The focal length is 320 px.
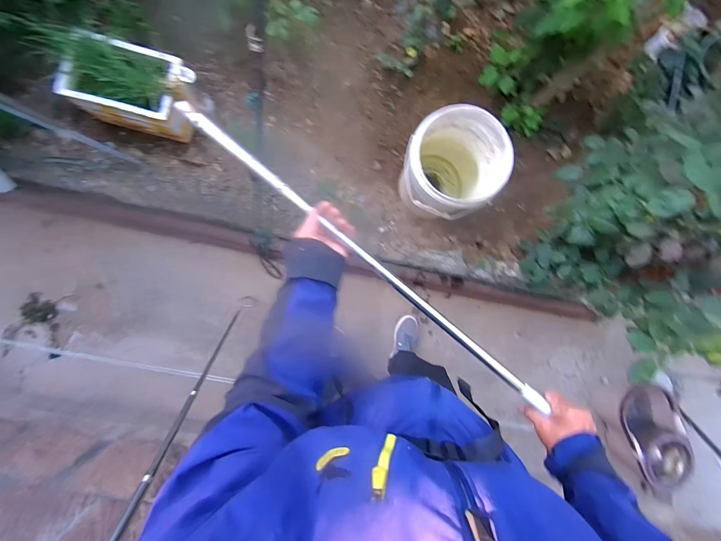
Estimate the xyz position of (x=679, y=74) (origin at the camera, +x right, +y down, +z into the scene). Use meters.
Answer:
(1.249, -0.767, 1.235)

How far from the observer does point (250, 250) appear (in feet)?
4.085

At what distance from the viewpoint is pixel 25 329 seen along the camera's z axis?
3.944 ft

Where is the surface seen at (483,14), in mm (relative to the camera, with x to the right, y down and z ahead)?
(554, -1156, 1427)

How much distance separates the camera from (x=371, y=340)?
4.938 feet

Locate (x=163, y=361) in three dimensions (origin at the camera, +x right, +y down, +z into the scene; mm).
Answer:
(-812, 373, 1299)

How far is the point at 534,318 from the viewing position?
1478 millimetres

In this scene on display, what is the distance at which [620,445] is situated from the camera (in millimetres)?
1520

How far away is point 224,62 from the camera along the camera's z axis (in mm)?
1216

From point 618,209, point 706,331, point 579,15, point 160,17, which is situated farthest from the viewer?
point 160,17

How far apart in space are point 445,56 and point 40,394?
213.1cm

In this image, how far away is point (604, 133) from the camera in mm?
1414

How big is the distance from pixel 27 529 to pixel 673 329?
5.287 feet

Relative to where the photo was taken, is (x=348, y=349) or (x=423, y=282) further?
(x=348, y=349)

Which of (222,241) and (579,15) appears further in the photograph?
(222,241)

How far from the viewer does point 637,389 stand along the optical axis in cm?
153.2

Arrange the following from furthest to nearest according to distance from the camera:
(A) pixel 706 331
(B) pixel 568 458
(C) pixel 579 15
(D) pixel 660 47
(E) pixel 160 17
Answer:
(D) pixel 660 47
(E) pixel 160 17
(C) pixel 579 15
(A) pixel 706 331
(B) pixel 568 458

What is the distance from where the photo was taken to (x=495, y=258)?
1.313 m

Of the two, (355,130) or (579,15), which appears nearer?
(579,15)

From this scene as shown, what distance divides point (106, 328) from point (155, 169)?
680 mm

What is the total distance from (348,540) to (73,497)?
1.158m

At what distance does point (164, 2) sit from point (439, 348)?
1.617 meters

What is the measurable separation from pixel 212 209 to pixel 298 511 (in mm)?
1150
